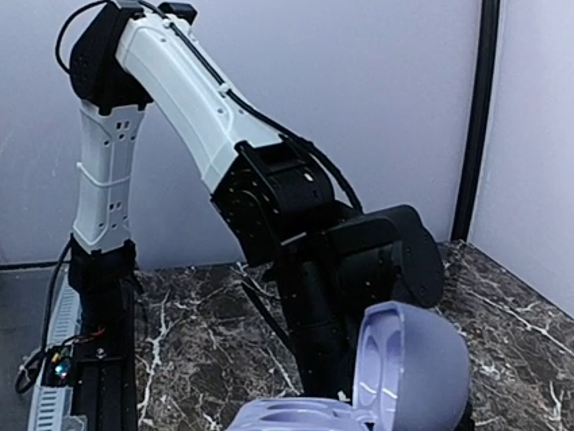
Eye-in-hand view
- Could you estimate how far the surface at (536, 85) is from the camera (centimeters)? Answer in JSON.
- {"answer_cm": 78.7}
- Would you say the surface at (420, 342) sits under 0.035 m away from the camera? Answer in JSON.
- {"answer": false}
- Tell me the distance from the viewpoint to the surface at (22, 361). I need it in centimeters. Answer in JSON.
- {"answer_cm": 53.0}
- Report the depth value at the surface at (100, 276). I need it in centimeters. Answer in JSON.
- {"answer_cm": 56.2}
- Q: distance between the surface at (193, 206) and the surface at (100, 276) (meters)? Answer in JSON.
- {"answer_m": 0.295}
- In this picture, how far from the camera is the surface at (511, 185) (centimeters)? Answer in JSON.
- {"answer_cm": 88.8}
